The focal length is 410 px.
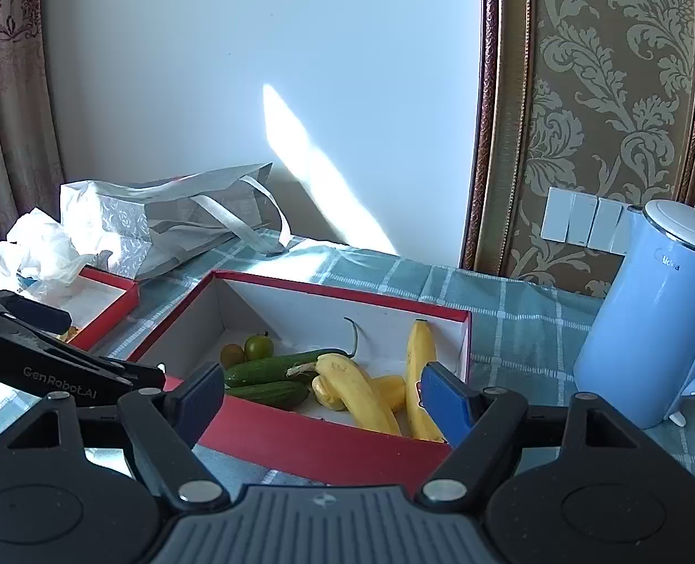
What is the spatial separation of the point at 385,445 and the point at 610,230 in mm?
549

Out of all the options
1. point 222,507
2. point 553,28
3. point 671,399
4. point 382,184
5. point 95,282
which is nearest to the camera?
point 222,507

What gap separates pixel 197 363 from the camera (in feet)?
1.569

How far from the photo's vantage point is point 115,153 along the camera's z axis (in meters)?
1.017

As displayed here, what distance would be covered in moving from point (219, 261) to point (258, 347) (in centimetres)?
26.1

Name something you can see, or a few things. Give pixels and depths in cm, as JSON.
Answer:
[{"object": "blue kettle", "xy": [662, 311], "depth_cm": 32.6}]

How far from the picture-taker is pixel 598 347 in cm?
41.0

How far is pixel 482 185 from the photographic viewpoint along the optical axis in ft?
2.091

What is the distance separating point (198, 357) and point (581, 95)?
0.658 m

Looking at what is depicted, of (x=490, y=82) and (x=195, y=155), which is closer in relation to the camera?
(x=490, y=82)

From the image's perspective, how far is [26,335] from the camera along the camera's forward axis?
14.7 cm

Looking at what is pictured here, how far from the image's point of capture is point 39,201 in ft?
3.432

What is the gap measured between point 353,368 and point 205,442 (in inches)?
6.53

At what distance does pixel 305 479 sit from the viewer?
35.4 cm

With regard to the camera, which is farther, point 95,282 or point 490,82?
point 95,282

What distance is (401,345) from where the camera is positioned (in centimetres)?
47.0

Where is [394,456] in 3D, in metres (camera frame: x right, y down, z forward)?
(0.037, 0.133, 0.297)

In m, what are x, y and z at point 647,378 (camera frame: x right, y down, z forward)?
(0.323, 0.105, 0.352)
